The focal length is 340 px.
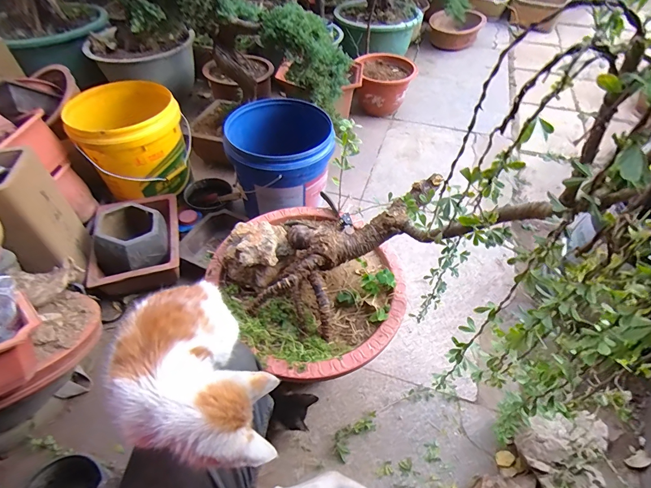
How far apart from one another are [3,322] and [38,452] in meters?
0.388

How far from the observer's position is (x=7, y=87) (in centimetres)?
105.9

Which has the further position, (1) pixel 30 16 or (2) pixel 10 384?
(1) pixel 30 16

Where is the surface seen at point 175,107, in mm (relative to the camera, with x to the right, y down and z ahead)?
(-459, -420, 1056)

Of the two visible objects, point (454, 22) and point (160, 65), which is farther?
point (454, 22)

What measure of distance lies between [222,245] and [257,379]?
482 millimetres

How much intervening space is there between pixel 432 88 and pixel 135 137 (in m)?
1.500

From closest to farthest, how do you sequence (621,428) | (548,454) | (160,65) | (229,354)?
(229,354), (548,454), (621,428), (160,65)

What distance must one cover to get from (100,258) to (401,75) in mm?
1399

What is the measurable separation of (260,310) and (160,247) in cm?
44.6

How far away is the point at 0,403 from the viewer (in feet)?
1.868

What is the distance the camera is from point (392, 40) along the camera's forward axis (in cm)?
171.5

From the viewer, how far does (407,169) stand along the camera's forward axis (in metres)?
1.452

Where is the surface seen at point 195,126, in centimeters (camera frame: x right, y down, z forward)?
(-52.6, -47.3, 139.2)

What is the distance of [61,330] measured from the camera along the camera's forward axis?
69.2 cm

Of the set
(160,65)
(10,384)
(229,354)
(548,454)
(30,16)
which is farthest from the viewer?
(30,16)

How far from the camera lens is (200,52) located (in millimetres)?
1836

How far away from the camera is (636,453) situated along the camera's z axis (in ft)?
2.830

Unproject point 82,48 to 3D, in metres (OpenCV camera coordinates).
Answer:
(-1.090, -0.875, 1.546)

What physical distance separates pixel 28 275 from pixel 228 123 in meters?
0.610

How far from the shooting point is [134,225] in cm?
102.9

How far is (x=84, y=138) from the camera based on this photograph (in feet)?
3.219

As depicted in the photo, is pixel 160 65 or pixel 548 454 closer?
pixel 548 454
